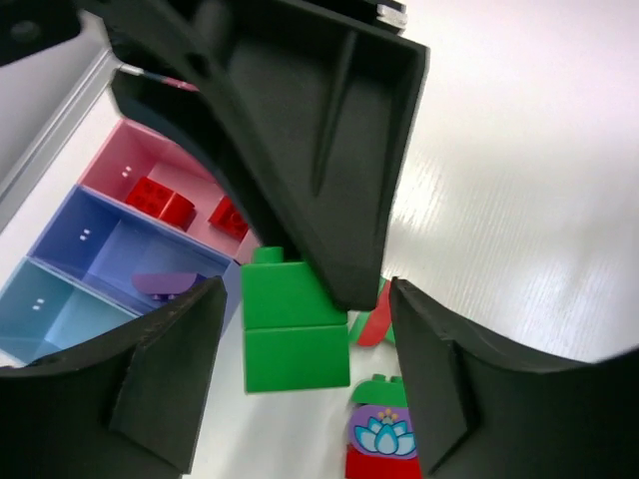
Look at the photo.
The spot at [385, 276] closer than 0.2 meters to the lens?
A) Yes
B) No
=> B
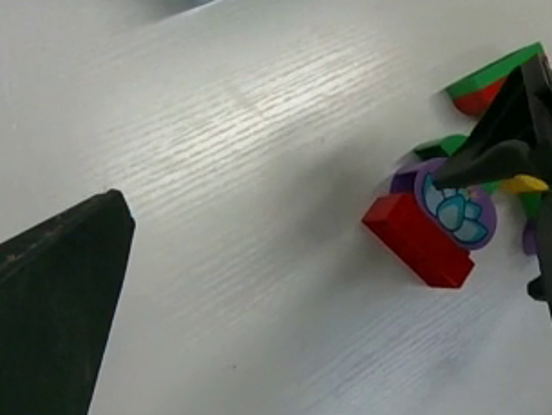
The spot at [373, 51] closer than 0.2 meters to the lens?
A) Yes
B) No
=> B
